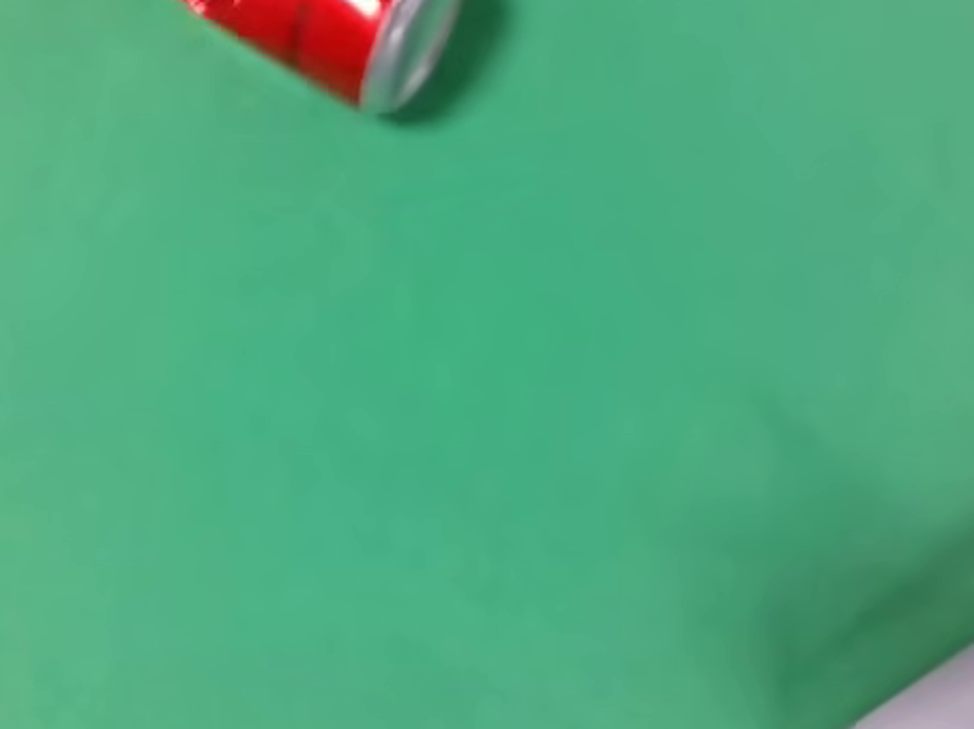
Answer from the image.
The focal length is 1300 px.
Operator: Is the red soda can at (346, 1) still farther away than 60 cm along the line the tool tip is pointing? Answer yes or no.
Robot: no
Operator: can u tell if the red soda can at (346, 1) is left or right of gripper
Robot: left
